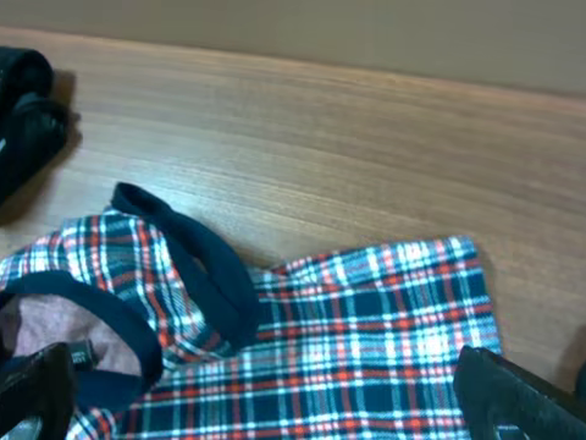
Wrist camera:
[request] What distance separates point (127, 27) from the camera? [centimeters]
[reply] About 44.6 cm.
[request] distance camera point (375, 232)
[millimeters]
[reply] About 341 mm.
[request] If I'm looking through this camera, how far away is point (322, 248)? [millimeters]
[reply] About 345 mm.
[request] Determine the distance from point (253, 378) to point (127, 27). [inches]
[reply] About 16.0 in.
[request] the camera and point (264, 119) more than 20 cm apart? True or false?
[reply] True.
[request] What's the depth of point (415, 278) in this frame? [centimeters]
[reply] About 30.7 cm.
